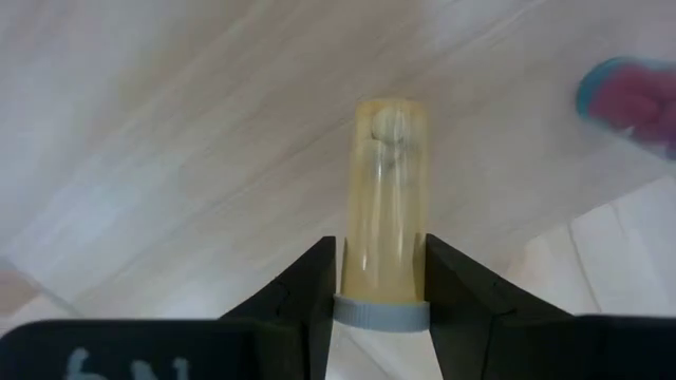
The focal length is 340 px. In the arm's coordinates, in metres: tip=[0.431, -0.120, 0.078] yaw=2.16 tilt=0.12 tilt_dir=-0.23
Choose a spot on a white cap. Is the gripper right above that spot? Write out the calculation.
White cap: pixel (382, 312)
Where the gripper would land: (376, 248)
Offset right in the image ≈ 0.001 m
Offset up in the image ≈ 0.002 m
Image right, in the arm's axes = (cos(yaw), sin(yaw)) = (cos(2.16), sin(2.16)) = (-0.556, 0.831)
Image up, in the arm's axes = (-sin(yaw), cos(yaw)) = (-0.831, -0.556)
Move = offset right * image right + offset up * image up = 0.001 * (-0.556, 0.831) + 0.002 * (-0.831, -0.556) = (-0.002, 0.000) m
Target = tip + move = (0.431, -0.120) + (-0.002, 0.000) = (0.429, -0.120) m
Distance to move = sqrt((-0.002)^2 + 0.000^2) = 0.002 m
Lined up (within 0.02 m)? 0.002 < 0.02, so yes
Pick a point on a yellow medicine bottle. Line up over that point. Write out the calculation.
Yellow medicine bottle: pixel (388, 211)
Where the gripper would land: (376, 248)
Offset right in the image ≈ 0.002 m
Offset up in the image ≈ 0.019 m
Image right, in the arm's axes = (cos(yaw), sin(yaw)) = (cos(2.16), sin(2.16)) = (-0.556, 0.831)
Image up, in the arm's axes = (-sin(yaw), cos(yaw)) = (-0.831, -0.556)
Move = offset right * image right + offset up * image up = 0.002 * (-0.556, 0.831) + 0.019 * (-0.831, -0.556) = (-0.017, -0.009) m
Target = tip + move = (0.431, -0.120) + (-0.017, -0.009) = (0.414, -0.129) m
Distance to move = sqrt((-0.017)^2 + (-0.009)^2) = 0.019 m
Lined up before the move (within 0.02 m)? 0.019 < 0.02, so yes
